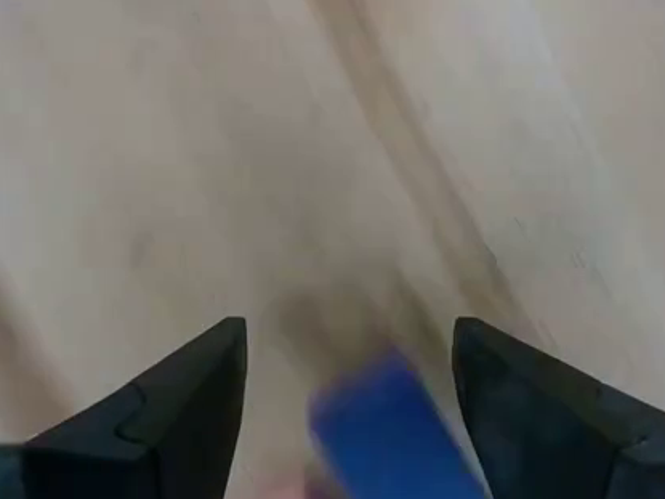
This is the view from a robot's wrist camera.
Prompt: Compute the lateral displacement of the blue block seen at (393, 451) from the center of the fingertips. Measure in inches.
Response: right: 0.4

